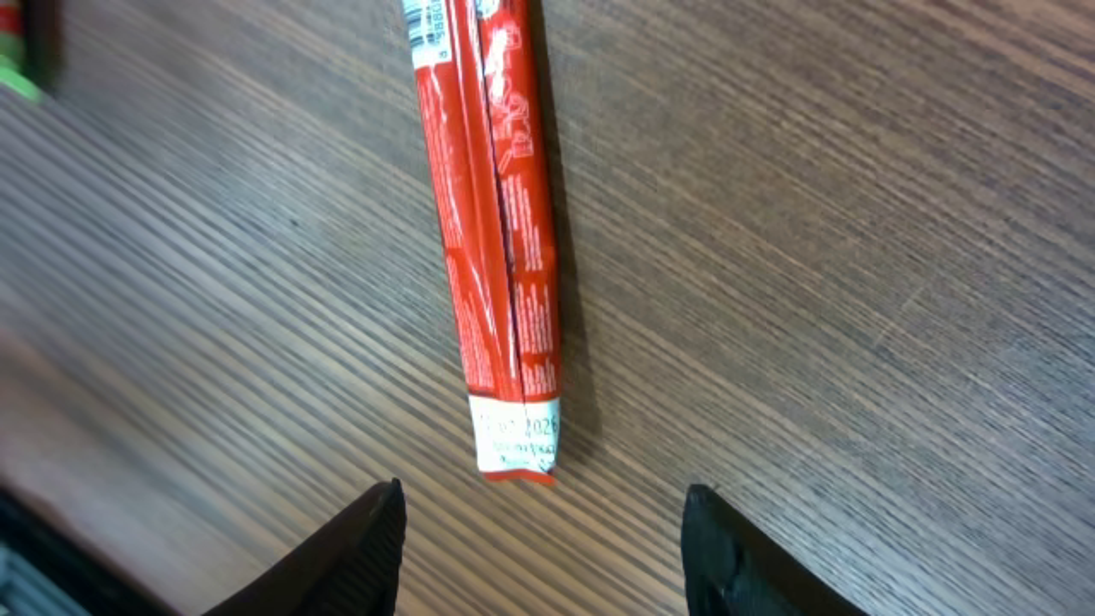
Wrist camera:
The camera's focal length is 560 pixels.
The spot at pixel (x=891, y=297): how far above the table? 0.0 inches
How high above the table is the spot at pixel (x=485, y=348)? 0.6 inches
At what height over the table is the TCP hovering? 2.3 inches
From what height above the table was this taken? 5.2 inches
